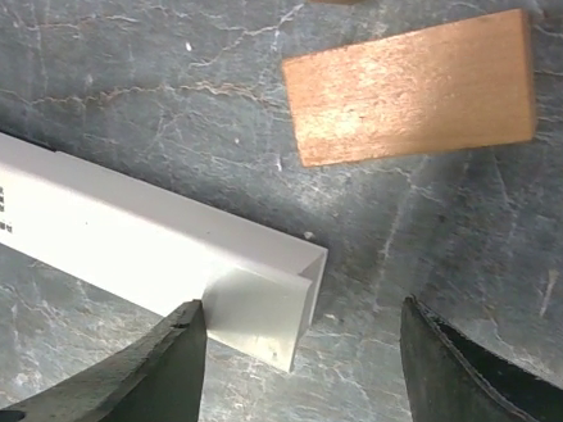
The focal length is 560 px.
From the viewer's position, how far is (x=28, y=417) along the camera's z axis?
7.2 centimetres

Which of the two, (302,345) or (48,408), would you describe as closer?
(48,408)

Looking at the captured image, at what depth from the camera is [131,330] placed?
20.6cm

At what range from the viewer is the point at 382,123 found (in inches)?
4.61

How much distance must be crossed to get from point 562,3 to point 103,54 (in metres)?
0.128

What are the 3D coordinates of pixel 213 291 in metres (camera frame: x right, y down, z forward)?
(-0.018, 0.022, 0.148)

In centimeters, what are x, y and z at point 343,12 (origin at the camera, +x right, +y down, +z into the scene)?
(1.5, -4.9, 13.9)

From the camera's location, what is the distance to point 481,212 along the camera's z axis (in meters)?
0.137

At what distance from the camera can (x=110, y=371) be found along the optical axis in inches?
3.70

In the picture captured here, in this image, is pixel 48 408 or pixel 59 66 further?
pixel 59 66

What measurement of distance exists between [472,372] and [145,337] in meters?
0.064

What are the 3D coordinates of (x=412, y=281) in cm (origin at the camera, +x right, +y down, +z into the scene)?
(3.6, 1.9, 15.0)

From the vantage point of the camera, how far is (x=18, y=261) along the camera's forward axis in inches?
8.82

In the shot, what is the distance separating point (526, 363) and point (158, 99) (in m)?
0.129

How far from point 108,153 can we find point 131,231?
42 millimetres

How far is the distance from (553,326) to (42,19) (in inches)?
6.95

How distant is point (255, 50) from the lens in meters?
0.152

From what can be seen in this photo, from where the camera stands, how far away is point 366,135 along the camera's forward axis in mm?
119

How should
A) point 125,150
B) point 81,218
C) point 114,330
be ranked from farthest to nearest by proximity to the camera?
1. point 114,330
2. point 125,150
3. point 81,218

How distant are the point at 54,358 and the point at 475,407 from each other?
198mm

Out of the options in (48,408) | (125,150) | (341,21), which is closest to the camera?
(48,408)

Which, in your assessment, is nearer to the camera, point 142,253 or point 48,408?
point 48,408

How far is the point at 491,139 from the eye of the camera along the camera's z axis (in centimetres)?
10.8
